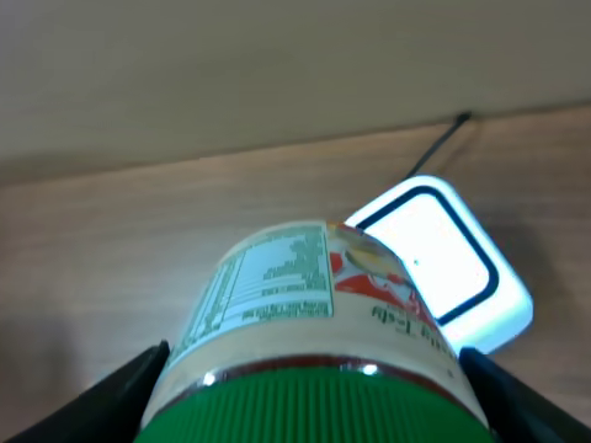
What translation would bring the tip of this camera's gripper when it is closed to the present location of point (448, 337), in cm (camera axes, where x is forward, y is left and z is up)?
(15.1, -9.2, -3.8)

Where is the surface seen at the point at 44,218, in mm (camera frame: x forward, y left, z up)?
(548, 336, 4)

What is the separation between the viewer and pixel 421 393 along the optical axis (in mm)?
62

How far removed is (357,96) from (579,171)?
0.639ft

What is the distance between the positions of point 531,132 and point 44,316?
1.802 ft

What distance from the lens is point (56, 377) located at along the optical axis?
17.01 inches

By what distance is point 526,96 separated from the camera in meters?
0.335

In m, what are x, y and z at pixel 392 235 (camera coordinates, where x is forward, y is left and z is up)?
(0.263, -0.064, -0.009)

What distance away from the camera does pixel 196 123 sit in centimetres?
42.3

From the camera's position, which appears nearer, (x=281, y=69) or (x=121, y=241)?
(x=281, y=69)

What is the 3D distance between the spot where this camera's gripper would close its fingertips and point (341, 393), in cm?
3.7

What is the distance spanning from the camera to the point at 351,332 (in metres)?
0.069

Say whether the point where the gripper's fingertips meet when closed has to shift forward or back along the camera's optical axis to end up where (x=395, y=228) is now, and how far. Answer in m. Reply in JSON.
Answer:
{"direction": "forward", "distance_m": 0.168}

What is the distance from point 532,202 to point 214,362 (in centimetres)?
32.6

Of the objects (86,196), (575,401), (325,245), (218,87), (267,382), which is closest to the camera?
(267,382)

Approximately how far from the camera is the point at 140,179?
0.509 metres

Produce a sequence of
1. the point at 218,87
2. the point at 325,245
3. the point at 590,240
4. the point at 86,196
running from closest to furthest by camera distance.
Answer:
the point at 325,245
the point at 590,240
the point at 218,87
the point at 86,196

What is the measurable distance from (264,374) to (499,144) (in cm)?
35.3

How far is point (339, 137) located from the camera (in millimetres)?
417

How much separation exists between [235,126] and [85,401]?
1.232 ft

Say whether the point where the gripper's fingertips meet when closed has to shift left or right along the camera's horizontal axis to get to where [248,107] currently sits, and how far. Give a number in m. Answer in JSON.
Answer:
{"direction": "left", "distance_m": 0.050}

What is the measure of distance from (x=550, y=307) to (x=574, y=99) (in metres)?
0.184

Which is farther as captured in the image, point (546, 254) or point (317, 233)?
point (546, 254)

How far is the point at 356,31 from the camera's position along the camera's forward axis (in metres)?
0.291

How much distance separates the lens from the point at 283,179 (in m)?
0.422

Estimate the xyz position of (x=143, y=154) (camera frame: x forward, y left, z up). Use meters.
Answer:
(0.493, 0.184, 0.082)

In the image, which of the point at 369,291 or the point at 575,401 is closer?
the point at 369,291
